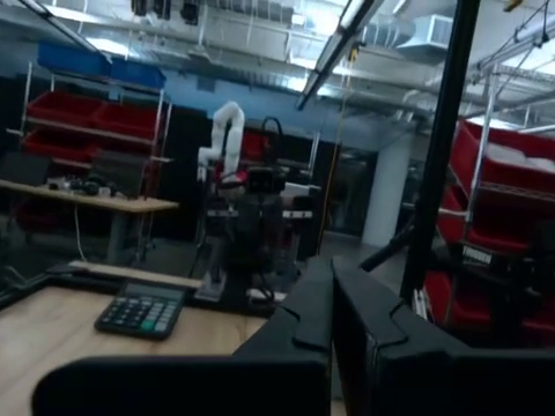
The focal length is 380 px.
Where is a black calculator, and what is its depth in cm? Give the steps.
Position in the image: (141, 312)
Edges: (110, 304), (177, 316)
Apparent size = √((177 - 110)² + (316 - 304)²) = 68 px
Actual size ≈ 11.6 cm
Depth = focal length · actual size / apparent size = 380 · 11.6 / 68 = 64.8 cm
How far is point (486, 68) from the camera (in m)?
3.127
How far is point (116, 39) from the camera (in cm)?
384.3
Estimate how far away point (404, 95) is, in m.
4.294
